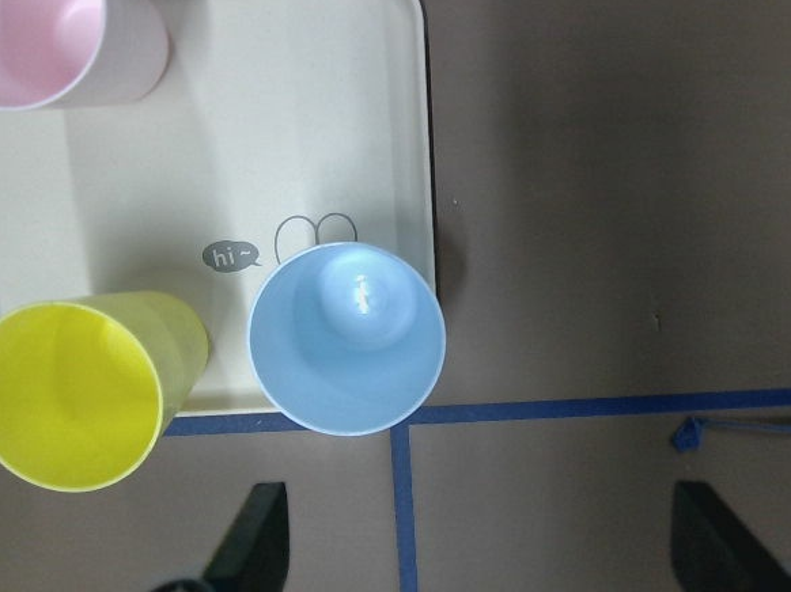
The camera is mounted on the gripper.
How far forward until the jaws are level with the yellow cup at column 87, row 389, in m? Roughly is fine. Looks like 0.12 m.
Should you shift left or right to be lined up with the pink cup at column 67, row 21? Going by the photo, left.
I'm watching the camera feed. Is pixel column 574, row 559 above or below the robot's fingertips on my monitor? Pixel column 574, row 559 appears below the robot's fingertips in the picture.
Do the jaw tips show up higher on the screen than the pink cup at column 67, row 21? Nope.
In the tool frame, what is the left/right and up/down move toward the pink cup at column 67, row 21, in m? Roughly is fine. It's 0.17 m left and 0.15 m up in the gripper's frame.
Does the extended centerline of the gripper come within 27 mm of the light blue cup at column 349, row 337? nope
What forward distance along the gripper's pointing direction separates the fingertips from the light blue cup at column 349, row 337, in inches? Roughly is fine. About 6 in.
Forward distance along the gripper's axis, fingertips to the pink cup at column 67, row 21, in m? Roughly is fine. About 0.13 m, forward only.
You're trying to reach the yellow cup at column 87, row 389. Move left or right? I'd say left.
